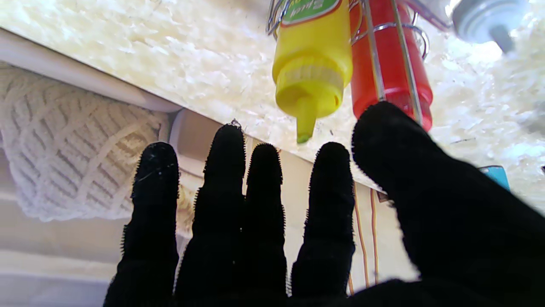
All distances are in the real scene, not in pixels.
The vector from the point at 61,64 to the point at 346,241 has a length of 0.388 m.
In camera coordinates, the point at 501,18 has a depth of 0.204 m.
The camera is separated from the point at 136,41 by 0.281 m.
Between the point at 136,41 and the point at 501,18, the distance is 0.377 m.
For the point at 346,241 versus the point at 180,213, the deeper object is the point at 180,213.
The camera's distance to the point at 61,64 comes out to 0.298 m.
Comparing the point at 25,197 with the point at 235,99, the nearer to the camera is the point at 25,197.
